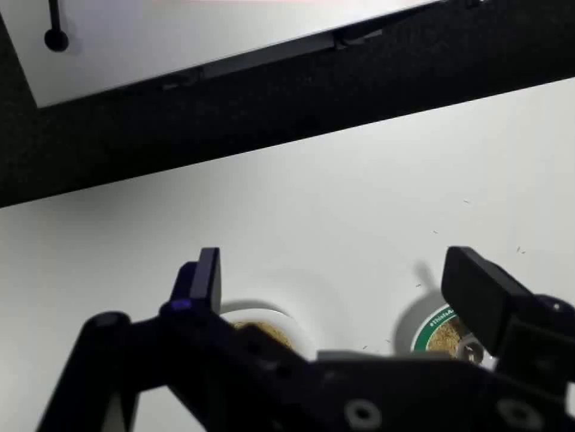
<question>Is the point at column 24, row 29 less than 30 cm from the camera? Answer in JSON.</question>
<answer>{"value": false}</answer>
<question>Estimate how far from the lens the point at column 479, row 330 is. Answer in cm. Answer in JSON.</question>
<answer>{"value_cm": 14.4}</answer>
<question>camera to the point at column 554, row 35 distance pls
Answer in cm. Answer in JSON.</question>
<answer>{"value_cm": 121.7}</answer>
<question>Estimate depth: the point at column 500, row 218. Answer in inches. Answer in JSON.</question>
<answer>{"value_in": 22.3}</answer>
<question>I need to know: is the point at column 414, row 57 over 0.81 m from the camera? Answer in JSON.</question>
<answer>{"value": true}</answer>
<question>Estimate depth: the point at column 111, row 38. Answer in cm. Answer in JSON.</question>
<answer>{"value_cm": 45.3}</answer>
